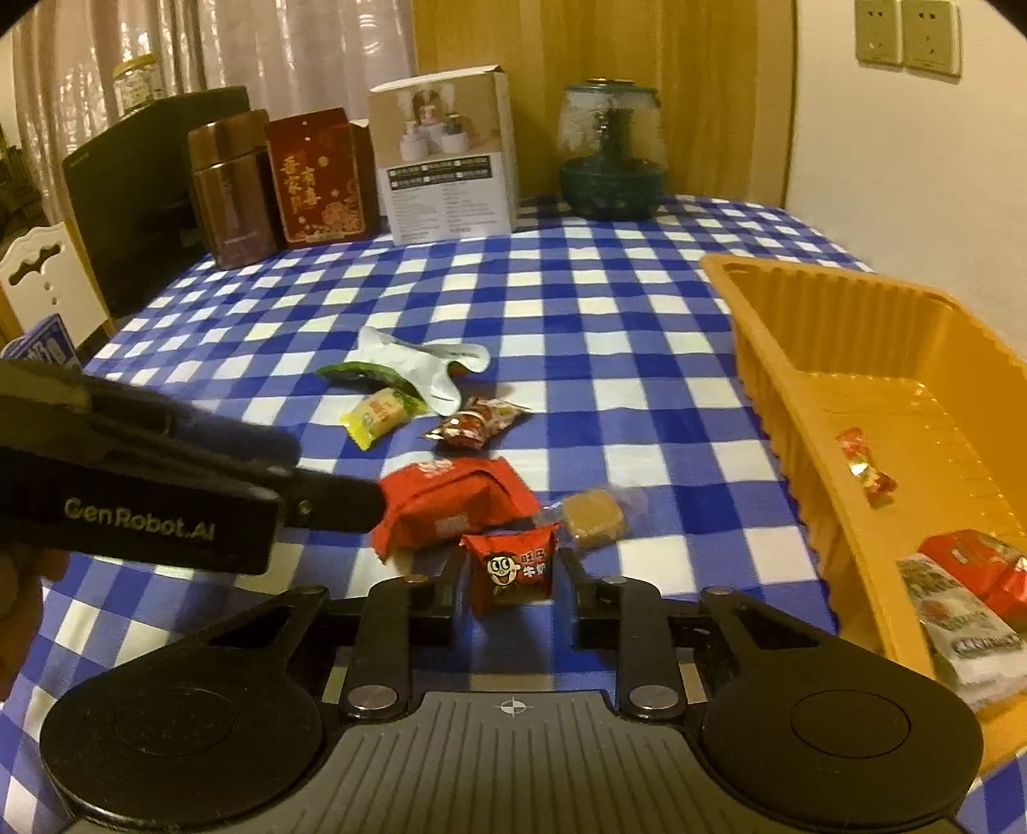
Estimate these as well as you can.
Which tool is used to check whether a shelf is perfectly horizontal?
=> A spirit level
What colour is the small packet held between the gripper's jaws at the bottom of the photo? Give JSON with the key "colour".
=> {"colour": "red"}
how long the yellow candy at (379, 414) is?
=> I'd guess 4.0 cm.
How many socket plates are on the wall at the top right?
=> Two
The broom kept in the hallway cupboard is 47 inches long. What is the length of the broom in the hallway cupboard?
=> 47 inches
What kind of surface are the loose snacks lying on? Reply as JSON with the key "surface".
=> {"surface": "table covered with a checked cloth"}
